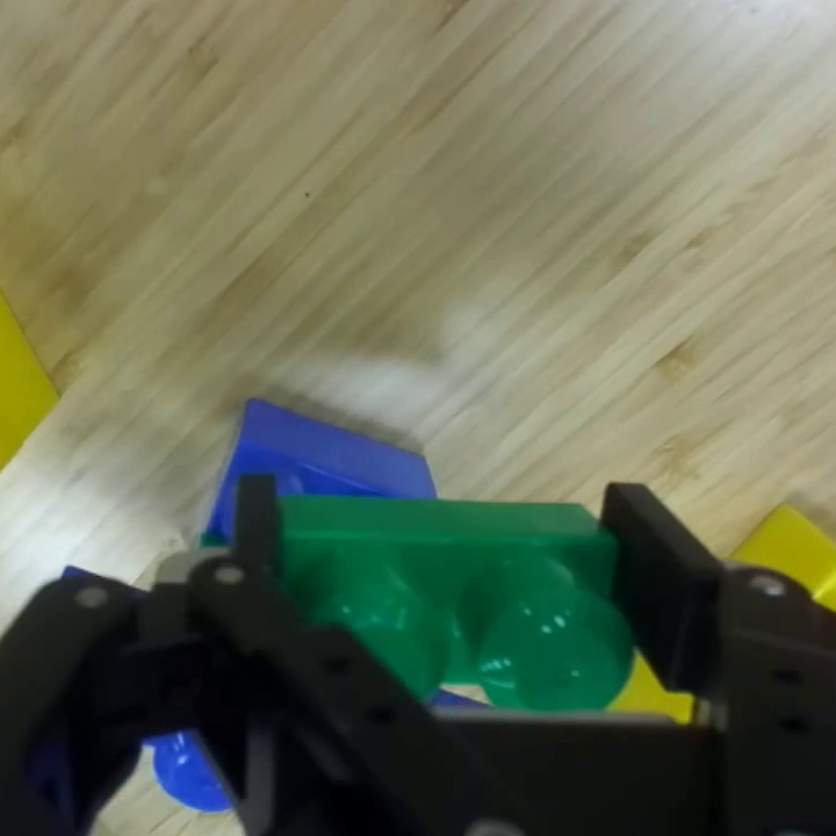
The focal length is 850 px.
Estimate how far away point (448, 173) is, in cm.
24.9
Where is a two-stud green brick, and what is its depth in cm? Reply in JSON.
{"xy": [463, 584], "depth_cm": 14.5}
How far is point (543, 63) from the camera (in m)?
0.24
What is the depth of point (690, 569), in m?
0.13
